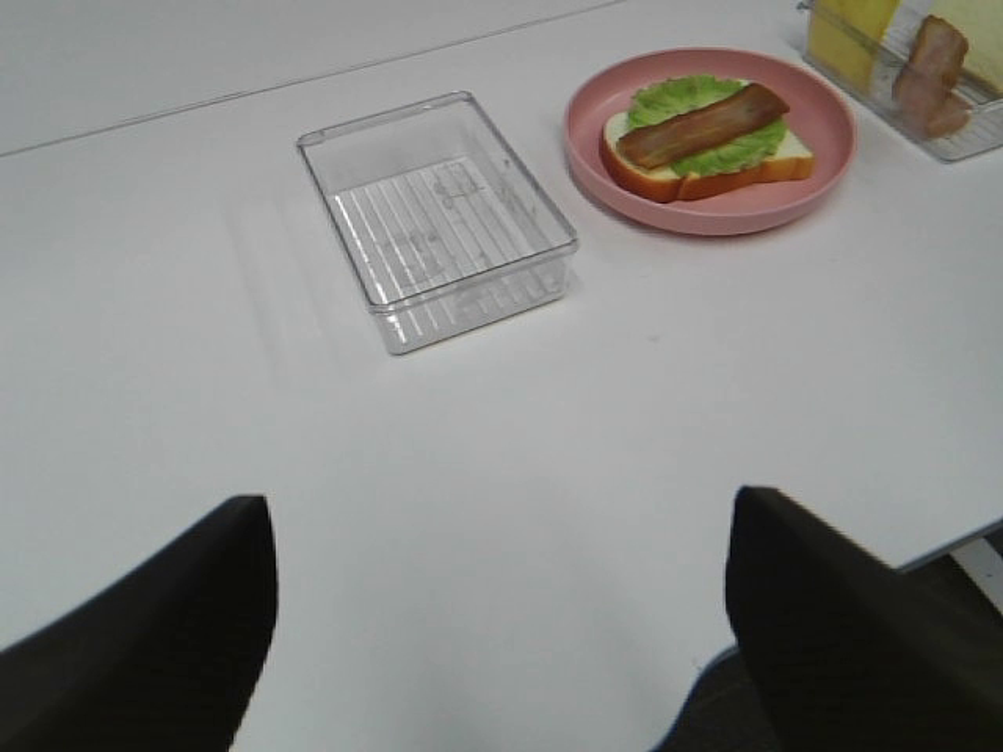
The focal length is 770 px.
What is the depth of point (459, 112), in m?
0.574
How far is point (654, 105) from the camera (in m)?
0.585
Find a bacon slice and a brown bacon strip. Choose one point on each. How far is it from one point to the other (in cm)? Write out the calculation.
Bacon slice: pixel (934, 113), depth ≈ 56.4 cm
Brown bacon strip: pixel (660, 144), depth ≈ 54.8 cm
Gap in the image plane ≈ 20.3 cm
Depth gap = 56.4 - 54.8 = 1.6 cm
Total distance = sqrt(gap in the image plane^2 + depth gap^2) = sqrt(20.3^2 + 1.6^2) = 20.4 cm
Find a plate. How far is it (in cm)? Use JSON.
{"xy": [820, 118], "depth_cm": 58.3}
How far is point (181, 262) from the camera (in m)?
0.536
